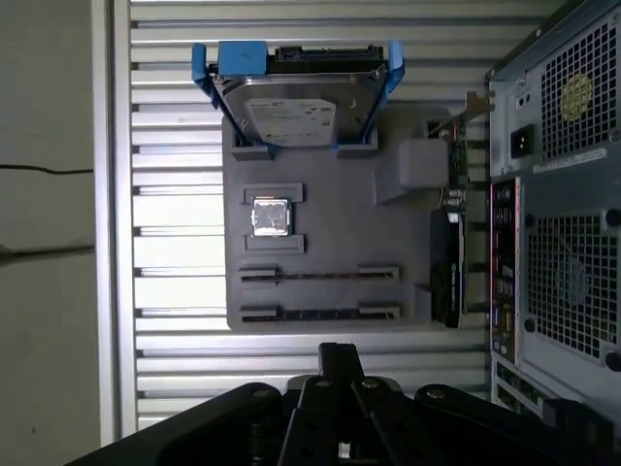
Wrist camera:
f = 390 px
Input: From this vantage point, how far off is the grey parts tray at (x=330, y=233)?
Output: approx. 0.360 m
